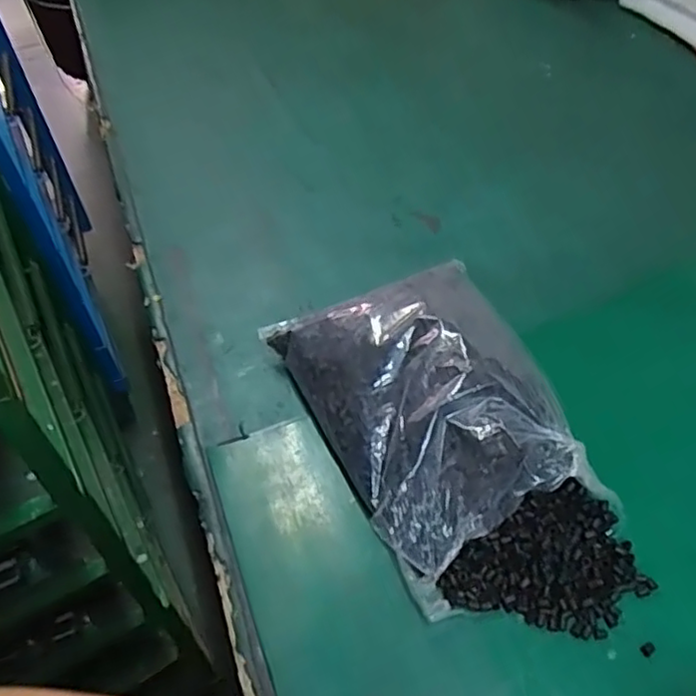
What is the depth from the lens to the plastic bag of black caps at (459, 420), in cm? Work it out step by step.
Opposite edges: (289, 318), (462, 611)
Actual size across the line of sight ≈ 27.7 cm
Apparent size = √((462 − 289)² + (611 − 318)²) = 340 px
Focal length ≈ 650 px
Depth = focal length × actual size ÷ apparent size = 650 × 27.7 ÷ 340 = 53.0 cm
